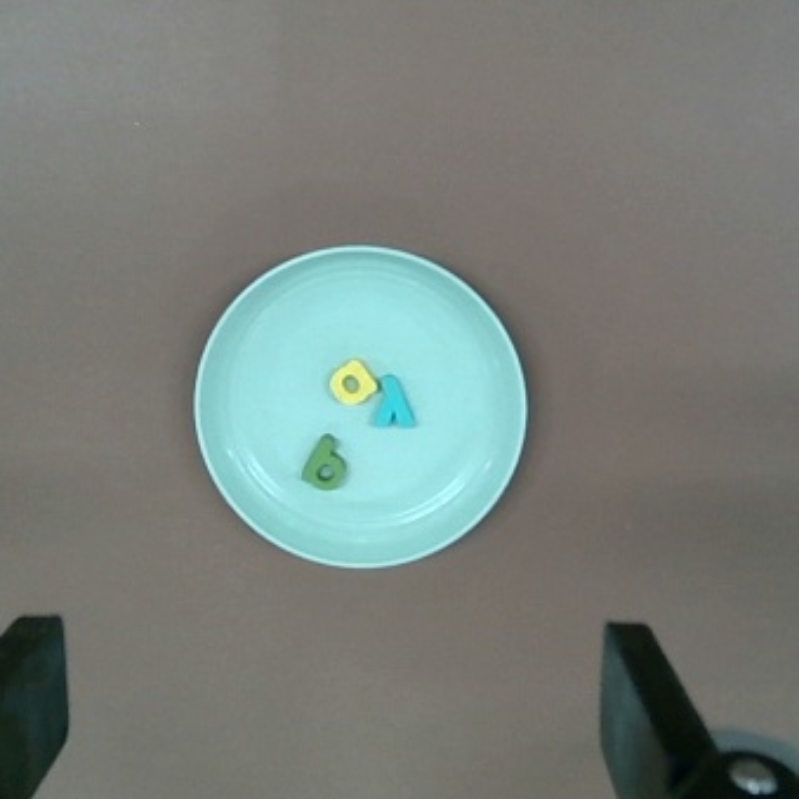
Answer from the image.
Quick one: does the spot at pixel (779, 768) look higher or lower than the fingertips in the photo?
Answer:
lower
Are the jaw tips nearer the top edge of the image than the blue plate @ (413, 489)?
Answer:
no
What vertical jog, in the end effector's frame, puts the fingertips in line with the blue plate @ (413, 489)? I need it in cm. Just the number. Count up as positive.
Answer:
-9.9
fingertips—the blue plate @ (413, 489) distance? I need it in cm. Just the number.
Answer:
41.1
